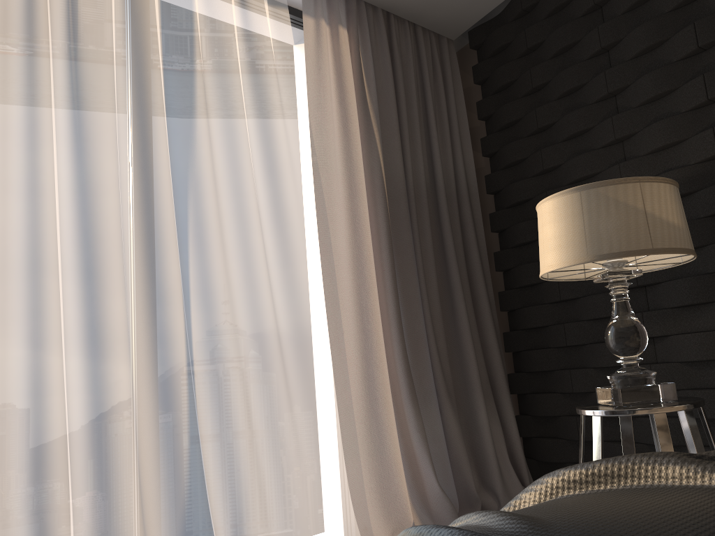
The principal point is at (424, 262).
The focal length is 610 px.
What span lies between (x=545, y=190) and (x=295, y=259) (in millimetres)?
1190

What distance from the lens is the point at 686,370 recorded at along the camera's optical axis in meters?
2.23

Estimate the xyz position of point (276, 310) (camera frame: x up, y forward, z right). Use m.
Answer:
(-0.19, 2.36, -0.57)

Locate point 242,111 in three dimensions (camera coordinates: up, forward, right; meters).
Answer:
(0.58, 2.35, -0.70)

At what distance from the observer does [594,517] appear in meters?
0.57

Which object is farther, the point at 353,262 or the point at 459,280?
the point at 459,280

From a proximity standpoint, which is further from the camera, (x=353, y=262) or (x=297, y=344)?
(x=353, y=262)

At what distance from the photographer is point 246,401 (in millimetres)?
2164

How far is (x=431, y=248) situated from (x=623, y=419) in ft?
4.58

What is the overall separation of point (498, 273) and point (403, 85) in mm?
1052

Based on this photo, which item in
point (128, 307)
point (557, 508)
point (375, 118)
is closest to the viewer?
point (557, 508)

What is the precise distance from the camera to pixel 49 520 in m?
1.67

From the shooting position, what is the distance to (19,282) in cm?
176

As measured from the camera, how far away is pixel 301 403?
2.36 m

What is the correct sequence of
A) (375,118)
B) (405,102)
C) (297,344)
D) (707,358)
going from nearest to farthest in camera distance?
1. (707,358)
2. (297,344)
3. (375,118)
4. (405,102)

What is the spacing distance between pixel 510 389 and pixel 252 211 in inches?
57.9

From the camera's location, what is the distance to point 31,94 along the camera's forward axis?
1849 mm

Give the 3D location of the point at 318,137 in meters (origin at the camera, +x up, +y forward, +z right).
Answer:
(0.52, 2.58, -0.45)

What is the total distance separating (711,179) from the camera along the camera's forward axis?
217 centimetres

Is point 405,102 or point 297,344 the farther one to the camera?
point 405,102

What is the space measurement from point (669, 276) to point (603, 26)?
1.07m

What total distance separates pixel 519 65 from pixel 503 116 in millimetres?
254

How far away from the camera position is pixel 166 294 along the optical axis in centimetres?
201
